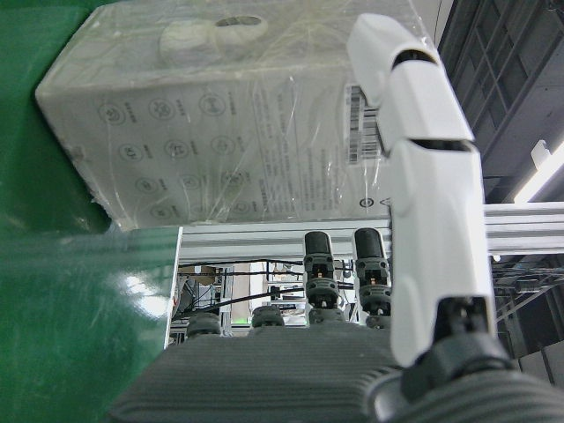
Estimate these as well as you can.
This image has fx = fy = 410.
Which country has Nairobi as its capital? Kenya
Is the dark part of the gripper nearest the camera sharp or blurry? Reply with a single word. Blurry
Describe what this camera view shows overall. A robotic hand with a white segmented finger and dark parts reaches up from the bottom of the view, near a pale box with printed symbols and a barcode. The box sits by a glossy green surface with a metal rail along its edge. Behind it is an indoor space that looks like a workshop or industrial hall, with a bright strip light on the right.
Determine the distance from the spot at pixel (383,409) to the box at (230,114). roughly 123 mm
Depth reading at the box at (230,114)? roughly 167 mm
Compute the norm of the vector from the spot at pixel (401,371) to the spot at pixel (131,14). roughly 209 mm
